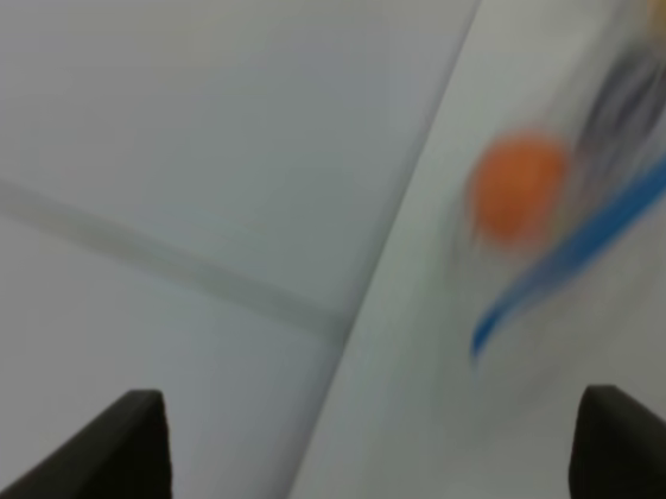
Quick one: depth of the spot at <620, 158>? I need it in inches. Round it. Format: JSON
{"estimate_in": 20}
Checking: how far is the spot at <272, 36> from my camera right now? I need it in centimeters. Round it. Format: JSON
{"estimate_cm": 59}
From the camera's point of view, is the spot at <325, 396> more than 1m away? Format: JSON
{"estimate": false}
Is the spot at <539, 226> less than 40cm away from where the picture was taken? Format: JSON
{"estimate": false}
